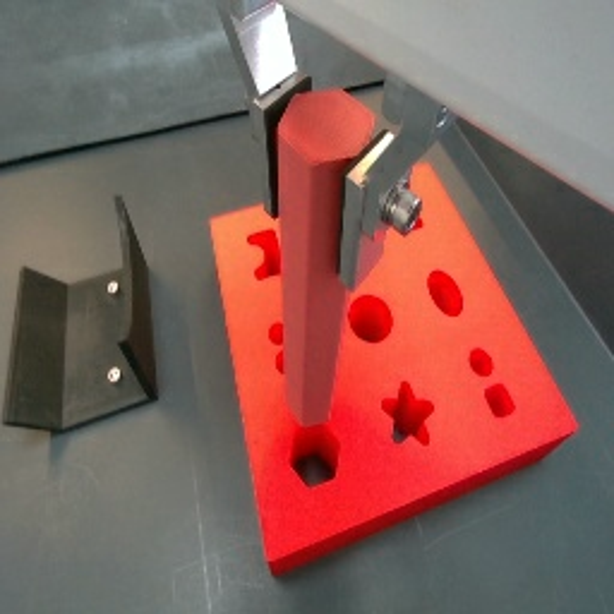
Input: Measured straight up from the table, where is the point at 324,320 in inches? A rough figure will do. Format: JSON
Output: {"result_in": 6}
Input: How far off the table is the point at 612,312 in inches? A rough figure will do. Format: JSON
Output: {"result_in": 1}
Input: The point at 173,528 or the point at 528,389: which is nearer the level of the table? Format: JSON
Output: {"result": "point at 173,528"}
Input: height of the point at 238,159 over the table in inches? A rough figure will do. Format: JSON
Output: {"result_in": 0}
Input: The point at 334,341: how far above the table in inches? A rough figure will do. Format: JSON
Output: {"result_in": 6}
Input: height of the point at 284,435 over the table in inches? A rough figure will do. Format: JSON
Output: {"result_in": 2}
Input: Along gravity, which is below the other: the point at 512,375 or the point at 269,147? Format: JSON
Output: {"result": "point at 512,375"}
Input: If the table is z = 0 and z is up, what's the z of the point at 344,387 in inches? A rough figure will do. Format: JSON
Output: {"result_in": 2}
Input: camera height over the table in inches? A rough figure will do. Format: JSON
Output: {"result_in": 12}
